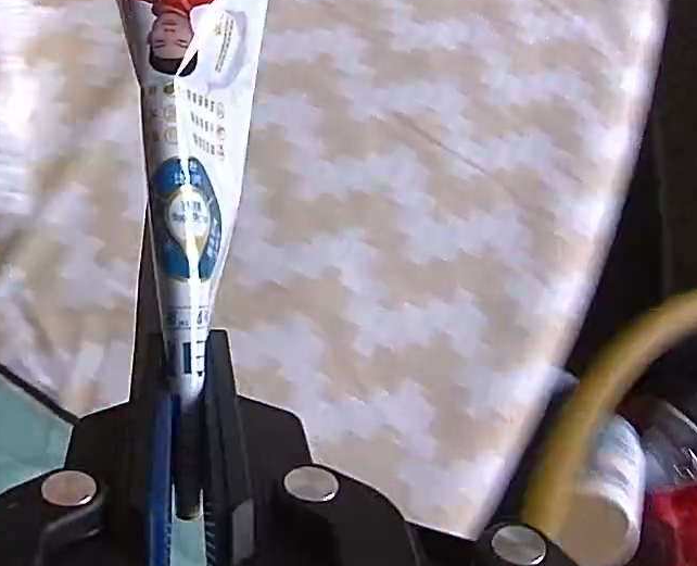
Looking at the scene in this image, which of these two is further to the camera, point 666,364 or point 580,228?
point 666,364

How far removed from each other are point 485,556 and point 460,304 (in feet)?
0.489

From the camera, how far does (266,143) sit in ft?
0.719

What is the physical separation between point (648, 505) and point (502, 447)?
15.8 centimetres

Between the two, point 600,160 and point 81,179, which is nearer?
point 81,179

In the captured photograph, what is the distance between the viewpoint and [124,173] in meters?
0.209

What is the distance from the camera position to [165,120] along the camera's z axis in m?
0.090

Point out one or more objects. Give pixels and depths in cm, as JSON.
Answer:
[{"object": "tube", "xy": [192, 87], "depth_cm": 9.1}]

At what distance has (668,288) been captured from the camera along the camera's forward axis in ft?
3.193

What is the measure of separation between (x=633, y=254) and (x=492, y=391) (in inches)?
34.27

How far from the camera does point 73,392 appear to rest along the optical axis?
19.0cm

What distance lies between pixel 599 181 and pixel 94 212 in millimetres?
181

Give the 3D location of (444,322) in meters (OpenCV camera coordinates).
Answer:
(0.031, 0.013, 0.216)

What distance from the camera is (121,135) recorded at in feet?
0.694

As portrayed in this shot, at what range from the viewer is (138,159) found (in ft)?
0.691

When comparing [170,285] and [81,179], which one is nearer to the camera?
[170,285]

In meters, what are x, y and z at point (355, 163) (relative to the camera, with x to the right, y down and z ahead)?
(0.003, -0.040, 0.223)

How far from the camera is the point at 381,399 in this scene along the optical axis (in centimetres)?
20.7
